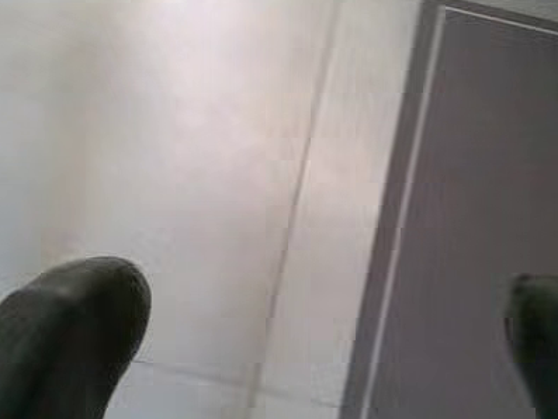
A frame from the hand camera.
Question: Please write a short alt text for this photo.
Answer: Dark gripper fingertips above pale tiles and a grey mat-like rectangle.

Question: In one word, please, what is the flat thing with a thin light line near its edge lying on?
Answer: Tiles

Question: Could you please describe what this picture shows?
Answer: Two dark, rounded gripper fingers reach in from the bottom corners above a pale tiled surface, with a flat grey rectangle edged by a thin light line on the right.

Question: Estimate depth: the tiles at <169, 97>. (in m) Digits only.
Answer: 0.737

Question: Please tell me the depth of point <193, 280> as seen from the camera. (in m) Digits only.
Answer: 0.678

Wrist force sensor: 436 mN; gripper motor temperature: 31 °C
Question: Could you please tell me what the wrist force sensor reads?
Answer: 436 mN

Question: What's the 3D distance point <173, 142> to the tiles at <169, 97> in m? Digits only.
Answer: 0.062

